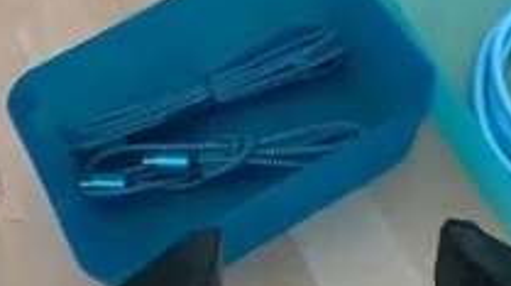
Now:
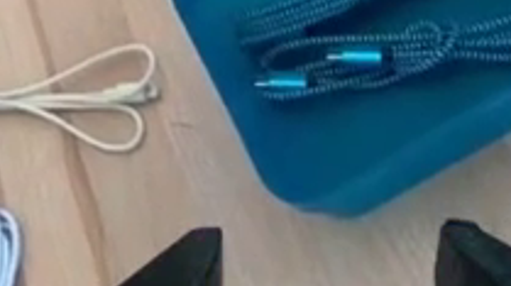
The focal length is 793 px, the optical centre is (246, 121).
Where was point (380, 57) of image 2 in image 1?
[187, 162]
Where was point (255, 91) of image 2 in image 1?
[79, 190]
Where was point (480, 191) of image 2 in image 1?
[268, 278]
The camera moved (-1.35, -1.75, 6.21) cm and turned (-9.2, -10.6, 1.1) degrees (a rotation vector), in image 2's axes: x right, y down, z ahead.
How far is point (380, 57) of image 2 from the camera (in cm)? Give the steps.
Same point in image 1: (187, 162)
Lens distortion: small
Without the rotation = (187, 162) rotated by (9.2, 10.6, -1.1) degrees = (334, 34)
Parallax in x = 334 - 380 = -46 px
Pixels from centre = 334 - 246 = 88 px
Depth = (focal length * move right - pixels from centre * move ahead) / parallax = (793 * (-1.35) - 88 * 6.21) / (-46) = (-1070.55 - 546.48) / (-46) = -1617.03 / (-46) = 35.2 cm
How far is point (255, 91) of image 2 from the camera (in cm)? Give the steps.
Same point in image 1: (79, 190)
Lens distortion: small
Without the rotation = (79, 190) rotated by (9.2, 10.6, -1.1) degrees = (229, 64)
Parallax in y = 64 - 91 = -27 px
Pixels from centre = 64 - 121 = -57 px
Depth = (focal length * move down - pixels from centre * move ahead) / parallax = (793 * (-1.75) - (-57) * 6.21) / (-27) = (-1387.75 - (-353.97)) / (-27) = -1033.78 / (-27) = 38.3 cm
